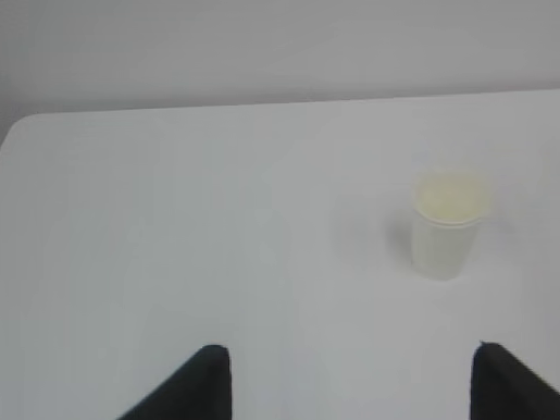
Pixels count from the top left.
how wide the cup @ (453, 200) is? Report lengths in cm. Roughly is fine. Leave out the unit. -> 6
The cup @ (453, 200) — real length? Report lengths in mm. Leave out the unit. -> 98
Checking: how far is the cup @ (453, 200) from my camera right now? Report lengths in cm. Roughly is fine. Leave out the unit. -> 48
